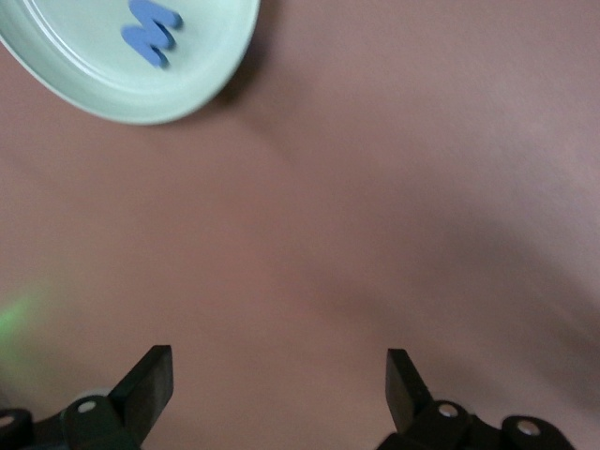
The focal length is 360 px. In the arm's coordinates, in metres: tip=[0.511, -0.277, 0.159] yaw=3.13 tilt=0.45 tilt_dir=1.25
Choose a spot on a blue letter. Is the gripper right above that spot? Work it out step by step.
Blue letter: pixel (150, 31)
Spot straight below the gripper: (317, 206)
Error right in the picture: about -0.113 m
Error up in the picture: about 0.135 m
Picture right, in the arm's axes = (cos(yaw), sin(yaw)) = (cos(3.13), sin(3.13)) = (-1.000, 0.012)
Picture up, in the arm's axes = (-sin(yaw), cos(yaw)) = (-0.012, -1.000)
Move = error right * picture right + error up * picture up = -0.113 * (-1.000, 0.012) + 0.135 * (-0.012, -1.000) = (0.111, -0.136) m
Goal = tip + move = (0.511, -0.277) + (0.111, -0.136) = (0.622, -0.413) m
Length of the move = sqrt(0.111^2 + (-0.136)^2) = 0.176 m
Lined up (within 0.02 m)? 0.176 >= 0.02, so no
